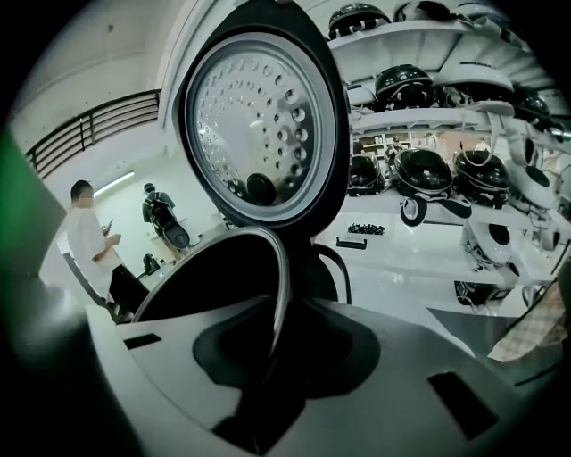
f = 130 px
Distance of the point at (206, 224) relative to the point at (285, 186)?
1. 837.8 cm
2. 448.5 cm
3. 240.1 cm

2

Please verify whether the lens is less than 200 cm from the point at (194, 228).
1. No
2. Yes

1

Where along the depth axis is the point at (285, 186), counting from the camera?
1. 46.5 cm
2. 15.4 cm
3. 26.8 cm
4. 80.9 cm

2

